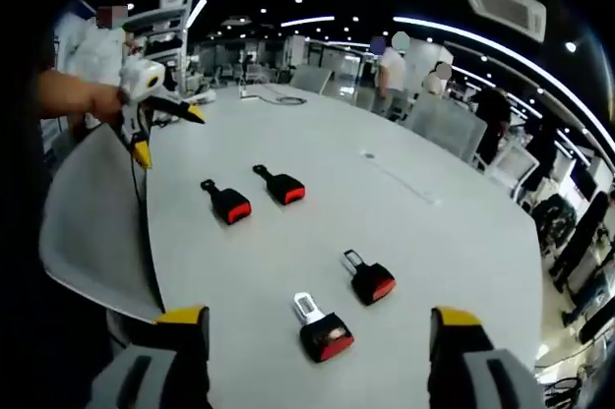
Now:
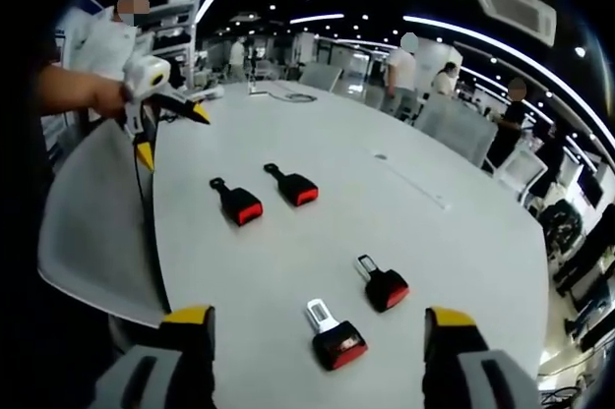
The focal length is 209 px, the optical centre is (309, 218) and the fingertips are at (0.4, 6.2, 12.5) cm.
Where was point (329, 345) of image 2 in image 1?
[316, 338]
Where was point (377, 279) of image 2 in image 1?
[363, 273]
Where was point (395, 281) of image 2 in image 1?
[380, 274]
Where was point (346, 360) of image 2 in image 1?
[334, 352]
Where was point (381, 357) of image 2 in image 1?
[369, 349]
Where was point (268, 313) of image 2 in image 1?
[257, 307]
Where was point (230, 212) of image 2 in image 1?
[220, 212]
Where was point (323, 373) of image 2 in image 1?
[311, 365]
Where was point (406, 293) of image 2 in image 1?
[393, 286]
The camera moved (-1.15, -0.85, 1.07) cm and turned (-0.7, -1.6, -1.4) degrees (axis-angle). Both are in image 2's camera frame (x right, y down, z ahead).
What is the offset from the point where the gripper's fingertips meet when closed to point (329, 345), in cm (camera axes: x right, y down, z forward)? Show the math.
Same point in image 1: (316, 338)
Lens distortion: too large to triangulate
Estimated depth ≈ 18.7 cm
Right of the camera ≈ 2.2 cm
Down from the camera ≈ 13.3 cm
From the fingertips = (right, down, depth) − fingertips = (2.2, 13.3, 18.7) − (0.4, 6.2, 12.5) = (1.8, 7.1, 6.2) cm
Between the fingers? no
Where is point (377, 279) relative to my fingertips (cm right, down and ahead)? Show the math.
Same point in image 1: (363, 273)
Lens distortion: small
Corrected for the turn = (363, 273) rotated by (0.7, 1.6, 1.4) degrees = (368, 272)
Shift in x = 368 − 377 = -9 px, too small to triangulate
Estimated depth ≈ 25.8 cm
Right of the camera ≈ 9.0 cm
Down from the camera ≈ 8.2 cm
From the fingertips = (right, down, depth) − fingertips = (9.0, 8.2, 25.8) − (0.4, 6.2, 12.5) = (8.6, 2.0, 13.3) cm
Between the fingers? no
